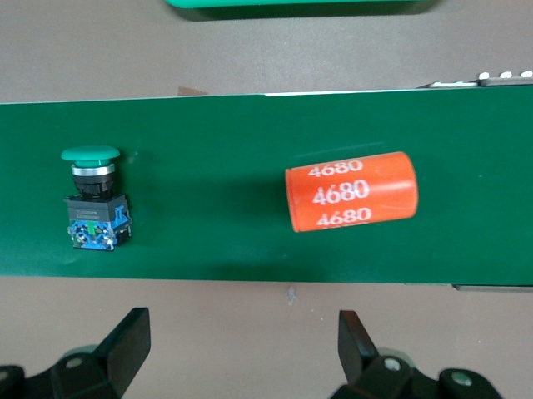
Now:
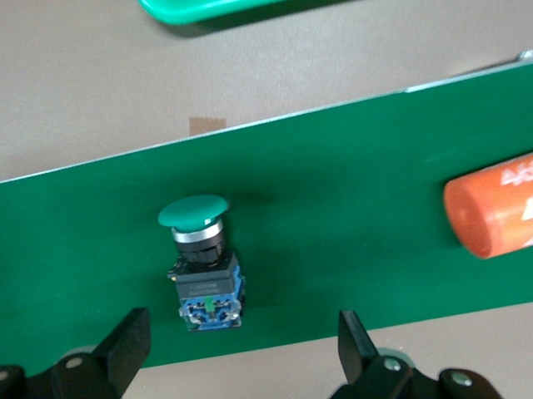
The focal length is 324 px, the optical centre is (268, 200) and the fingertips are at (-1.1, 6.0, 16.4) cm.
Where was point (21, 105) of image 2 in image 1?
[44, 48]
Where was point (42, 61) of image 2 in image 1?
[69, 16]
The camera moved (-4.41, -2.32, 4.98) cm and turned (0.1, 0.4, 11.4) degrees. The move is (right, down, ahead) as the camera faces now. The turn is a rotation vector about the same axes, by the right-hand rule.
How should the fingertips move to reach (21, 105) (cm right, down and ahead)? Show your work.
In image 1: (44, 48)
Lens distortion: small
With the camera's turn undone = (44, 48) rotated by (-0.1, -0.4, -11.4) degrees = (15, 96)
Disparity in y = 96 - 105 = -9 px, too small to triangulate
Estimated depth: about 25.5 cm
Right of the camera: about -19.8 cm
Down from the camera: about -7.7 cm
From the fingertips = (right, down, depth) - fingertips = (-19.8, -7.7, 25.5) - (-1.1, 6.0, 16.4) = (-18.7, -13.7, 9.1) cm
Between the fingers? no
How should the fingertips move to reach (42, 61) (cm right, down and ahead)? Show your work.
In image 1: (69, 16)
Lens distortion: small
With the camera's turn undone = (69, 16) rotated by (-0.1, -0.4, -11.4) degrees = (33, 59)
Disparity in x = 33 - 42 = -9 px, too small to triangulate
Estimated depth: about 24.6 cm
Right of the camera: about -17.4 cm
Down from the camera: about -10.8 cm
From the fingertips = (right, down, depth) - fingertips = (-17.4, -10.8, 24.6) - (-1.1, 6.0, 16.4) = (-16.3, -16.8, 8.2) cm
Between the fingers? no
